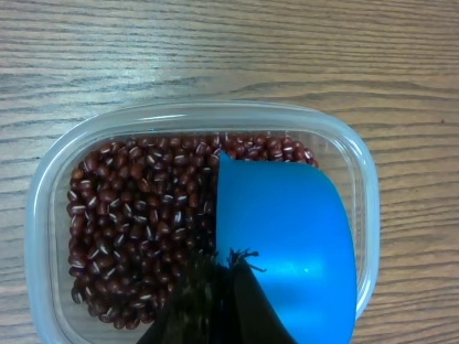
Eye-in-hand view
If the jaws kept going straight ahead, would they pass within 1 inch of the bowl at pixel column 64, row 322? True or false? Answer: False.
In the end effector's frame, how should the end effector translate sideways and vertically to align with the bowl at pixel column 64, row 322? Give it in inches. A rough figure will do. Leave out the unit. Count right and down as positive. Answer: [-3, 2]
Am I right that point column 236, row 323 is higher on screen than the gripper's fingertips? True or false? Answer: False.
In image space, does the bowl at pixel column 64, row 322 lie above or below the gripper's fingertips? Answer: Below.
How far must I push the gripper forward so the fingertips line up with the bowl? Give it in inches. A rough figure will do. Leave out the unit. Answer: 1
